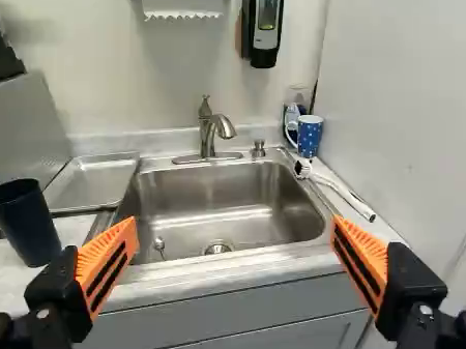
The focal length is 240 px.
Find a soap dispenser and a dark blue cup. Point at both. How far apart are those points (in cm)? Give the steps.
Soap dispenser: pixel (264, 10), depth ≈ 67.2 cm
Dark blue cup: pixel (27, 222), depth ≈ 42.3 cm
Difference in the image plane ≈ 69.6 cm
Depth difference = 67.2 - 42.3 = 24.9 cm
Total distance = sqrt(difference in the image plane^2 + depth difference^2) = sqrt(69.6^2 + 24.9^2) = 73.9 cm
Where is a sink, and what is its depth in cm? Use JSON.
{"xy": [223, 209], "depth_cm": 87.0}
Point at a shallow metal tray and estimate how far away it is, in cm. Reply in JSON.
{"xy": [90, 184], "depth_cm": 72.0}
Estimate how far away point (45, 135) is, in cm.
67.9
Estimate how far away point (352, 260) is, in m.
0.15
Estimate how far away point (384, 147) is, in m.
0.56
